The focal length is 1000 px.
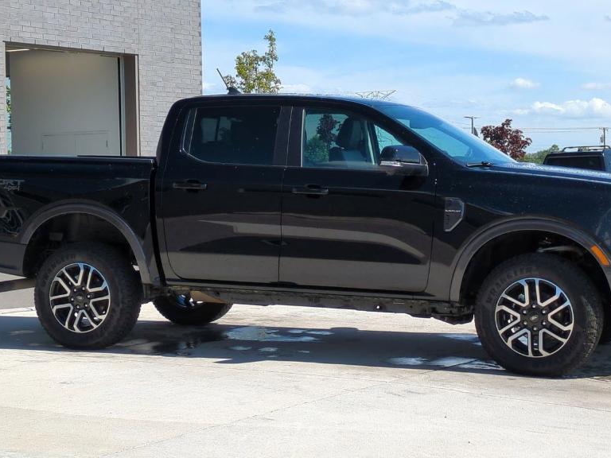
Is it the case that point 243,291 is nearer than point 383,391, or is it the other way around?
point 383,391

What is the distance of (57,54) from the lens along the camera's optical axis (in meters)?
28.5

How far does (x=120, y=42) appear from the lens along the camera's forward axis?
26.1 meters

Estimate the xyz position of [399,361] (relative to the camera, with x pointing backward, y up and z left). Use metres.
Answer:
(-7.79, -1.03, -0.73)

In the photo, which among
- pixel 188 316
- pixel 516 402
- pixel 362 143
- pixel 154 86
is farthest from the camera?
pixel 154 86

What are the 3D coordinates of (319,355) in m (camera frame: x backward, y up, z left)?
(-8.04, -1.02, -0.11)

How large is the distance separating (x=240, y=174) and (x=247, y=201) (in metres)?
0.23

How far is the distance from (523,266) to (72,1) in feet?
67.6

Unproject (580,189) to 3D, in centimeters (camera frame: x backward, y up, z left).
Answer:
(-688, 27, -190)

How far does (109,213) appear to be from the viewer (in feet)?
26.6

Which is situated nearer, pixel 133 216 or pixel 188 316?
pixel 133 216

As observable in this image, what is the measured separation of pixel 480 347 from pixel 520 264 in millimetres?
1614

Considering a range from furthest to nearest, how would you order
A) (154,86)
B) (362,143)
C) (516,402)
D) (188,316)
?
(154,86), (188,316), (362,143), (516,402)

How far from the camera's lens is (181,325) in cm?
973

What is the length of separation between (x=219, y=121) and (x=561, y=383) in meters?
3.37

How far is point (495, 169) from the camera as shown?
7236 millimetres

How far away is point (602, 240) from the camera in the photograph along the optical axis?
677cm

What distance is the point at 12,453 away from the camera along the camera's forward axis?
16.4 feet

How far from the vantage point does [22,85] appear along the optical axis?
29.9 m

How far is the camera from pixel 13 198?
27.7 feet

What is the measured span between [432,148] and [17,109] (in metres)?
24.9

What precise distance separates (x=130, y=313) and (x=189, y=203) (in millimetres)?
1051

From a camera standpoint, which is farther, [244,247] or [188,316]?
[188,316]
